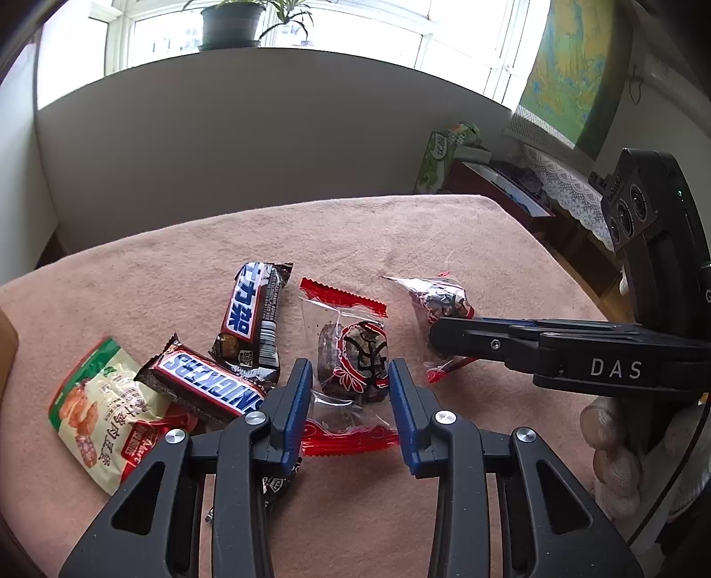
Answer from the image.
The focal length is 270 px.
Which sits further from the lens, the spot at (470, 491) or the spot at (344, 510)? the spot at (344, 510)
Which sits further from the lens, the spot at (278, 522) or the spot at (131, 311)? the spot at (131, 311)
Which sits further from the lens, the spot at (308, 117) or the spot at (360, 302)? the spot at (308, 117)
Estimate how far from the lens the spot at (505, 439) is. (in inches) Round it. roughly 3 inches
Please determine how far apart the spot at (505, 439) and the spot at (131, 311) are. (in inches) Round it. roughly 9 inches
Please determine how far apart the spot at (360, 302) and the spot at (278, 522) are. (in inches) Round it. roughly 5 inches
